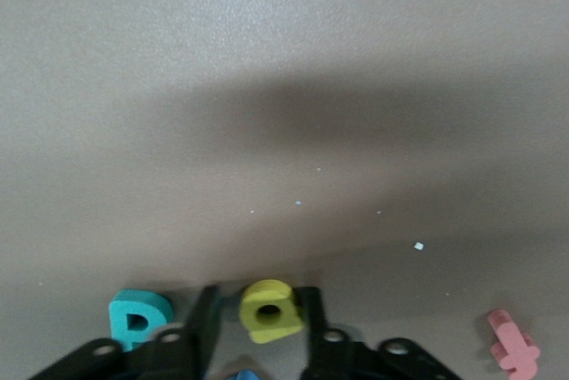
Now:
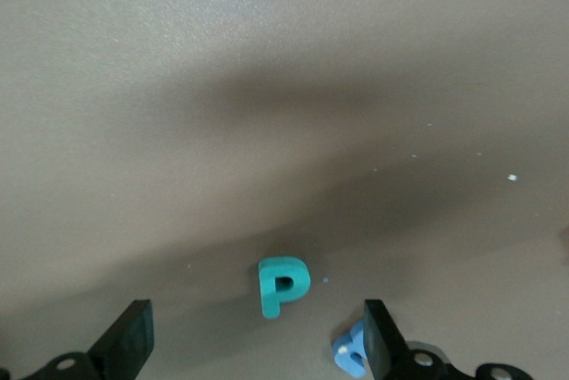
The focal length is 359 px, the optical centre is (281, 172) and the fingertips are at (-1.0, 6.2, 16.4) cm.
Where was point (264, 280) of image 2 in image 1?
[115, 314]
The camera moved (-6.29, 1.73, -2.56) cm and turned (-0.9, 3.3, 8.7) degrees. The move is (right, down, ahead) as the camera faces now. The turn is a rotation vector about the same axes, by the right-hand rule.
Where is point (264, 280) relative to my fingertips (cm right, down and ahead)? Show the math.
Same point in image 1: (115, 314)
Lens distortion: small
Corrected for the turn = (115, 314) rotated by (0.9, -3.3, -8.7) degrees = (114, 337)
Disparity in x = 114 - 264 = -150 px
Pixels from centre = 114 - 281 = -167 px
Depth = (focal length * move right - pixels from centre * move ahead) / disparity = (359 * (-6.29) - (-167) * (-2.56)) / (-150) = (-2258.11 - 427.52) / (-150) = -2685.63 / (-150) = 17.9 cm
Right of the camera = (x - centre x) * depth / focal length = (264 - 281) * 17.9 / 359 = -0.8 cm
Down from the camera = (y - centre y) * depth / focal length = (280 - 172) * 17.9 / 359 = 5.4 cm
Offset = (right, down, depth) - fingertips = (-0.8, 5.4, 17.9) - (-1.0, 6.2, 16.4) = (0.2, -0.8, 1.5) cm
Between the fingers? no
